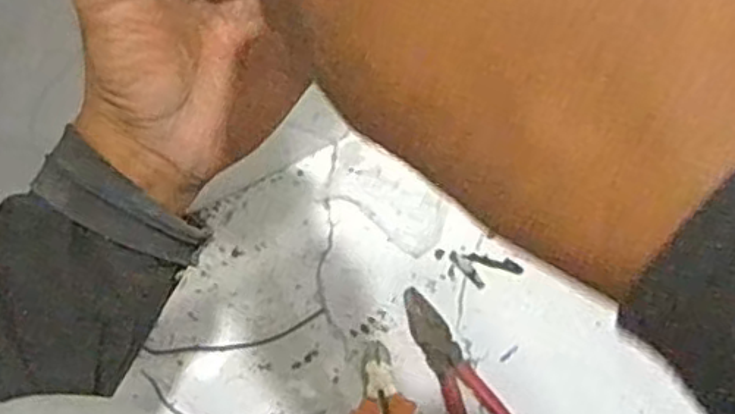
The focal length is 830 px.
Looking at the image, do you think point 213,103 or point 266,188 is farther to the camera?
point 266,188

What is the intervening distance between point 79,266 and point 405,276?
0.408 m

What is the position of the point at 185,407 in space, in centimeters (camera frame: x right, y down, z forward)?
(-14.6, 16.1, 65.2)

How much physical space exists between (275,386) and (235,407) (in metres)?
0.036

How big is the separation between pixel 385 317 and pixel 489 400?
0.105 m

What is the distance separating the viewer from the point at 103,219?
334 mm

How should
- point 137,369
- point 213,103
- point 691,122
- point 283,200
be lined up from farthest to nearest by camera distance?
1. point 283,200
2. point 137,369
3. point 213,103
4. point 691,122

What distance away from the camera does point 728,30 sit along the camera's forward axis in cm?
12.9

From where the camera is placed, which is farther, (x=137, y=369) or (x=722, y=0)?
(x=137, y=369)

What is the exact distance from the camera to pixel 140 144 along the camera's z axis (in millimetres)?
337

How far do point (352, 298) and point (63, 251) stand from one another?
0.391m

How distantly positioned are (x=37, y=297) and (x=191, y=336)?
351mm

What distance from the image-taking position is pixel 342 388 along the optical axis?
2.190 ft

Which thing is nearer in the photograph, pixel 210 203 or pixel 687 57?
pixel 687 57

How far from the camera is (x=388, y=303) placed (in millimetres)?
701

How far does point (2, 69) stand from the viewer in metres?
0.415

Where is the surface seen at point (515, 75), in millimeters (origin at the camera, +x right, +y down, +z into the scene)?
(24, -21, 140)

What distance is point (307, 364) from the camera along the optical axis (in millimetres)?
676

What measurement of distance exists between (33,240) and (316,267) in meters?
0.390

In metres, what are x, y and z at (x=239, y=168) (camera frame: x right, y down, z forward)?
(-0.114, -0.035, 0.732)

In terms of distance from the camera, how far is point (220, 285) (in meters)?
0.691

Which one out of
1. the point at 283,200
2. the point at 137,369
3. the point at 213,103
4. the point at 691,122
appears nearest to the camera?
the point at 691,122

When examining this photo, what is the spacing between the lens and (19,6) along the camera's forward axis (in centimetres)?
38.3
